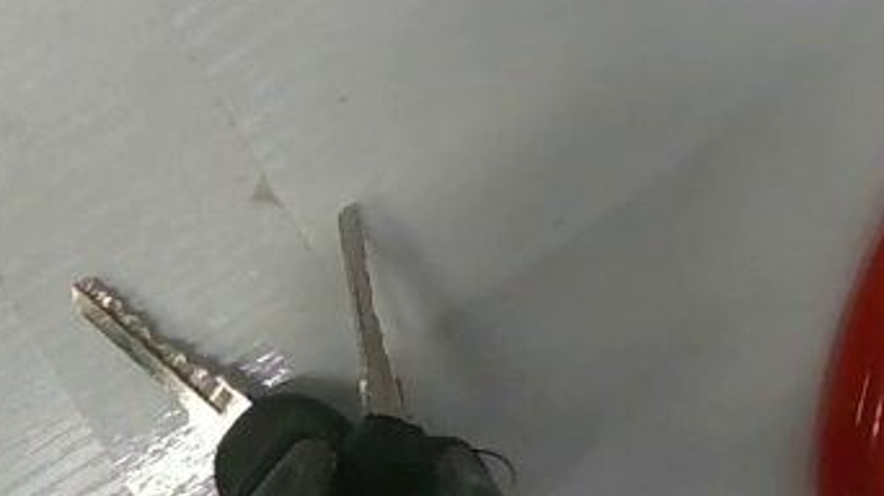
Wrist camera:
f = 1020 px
How far are the tips of the gripper jaws from the small silver key seen at 213,399 (centimetres)? Answer in a sentence.
=> Distance from the claw tips to the small silver key seen at 213,399 is estimated at 3.6 centimetres.
